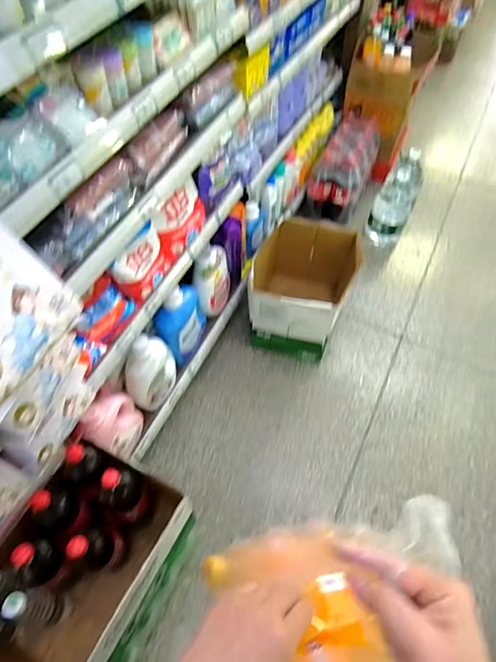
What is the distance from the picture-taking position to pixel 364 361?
163.8cm

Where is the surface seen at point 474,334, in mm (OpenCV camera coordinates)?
(881, 13, 1704)

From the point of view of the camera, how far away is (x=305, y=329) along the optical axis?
1.491 meters

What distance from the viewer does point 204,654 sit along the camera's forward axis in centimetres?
34.5

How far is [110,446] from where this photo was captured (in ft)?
3.739

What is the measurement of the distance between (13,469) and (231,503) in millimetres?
836

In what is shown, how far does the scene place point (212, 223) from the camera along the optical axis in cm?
131.6

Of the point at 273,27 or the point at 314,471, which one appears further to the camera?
the point at 314,471

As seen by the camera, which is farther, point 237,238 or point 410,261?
point 410,261

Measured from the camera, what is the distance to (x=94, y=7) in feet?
2.083

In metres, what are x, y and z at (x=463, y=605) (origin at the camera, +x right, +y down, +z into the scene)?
(0.147, 0.187, 0.298)

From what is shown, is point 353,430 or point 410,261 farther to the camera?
point 410,261

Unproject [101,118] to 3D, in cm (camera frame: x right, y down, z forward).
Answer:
(-24.6, -35.6, 73.5)

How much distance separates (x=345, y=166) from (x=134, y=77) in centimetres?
117.6

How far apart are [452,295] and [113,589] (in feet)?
5.263

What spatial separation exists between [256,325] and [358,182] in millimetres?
775

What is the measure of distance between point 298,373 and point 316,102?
3.595 feet

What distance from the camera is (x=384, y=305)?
5.870ft

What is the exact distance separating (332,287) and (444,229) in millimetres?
721

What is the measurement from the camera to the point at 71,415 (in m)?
0.743

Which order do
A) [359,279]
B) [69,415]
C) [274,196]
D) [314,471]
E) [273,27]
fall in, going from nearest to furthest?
[69,415]
[273,27]
[314,471]
[274,196]
[359,279]

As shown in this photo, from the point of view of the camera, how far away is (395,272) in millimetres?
1903

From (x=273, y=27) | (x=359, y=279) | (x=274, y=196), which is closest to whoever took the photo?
(x=273, y=27)
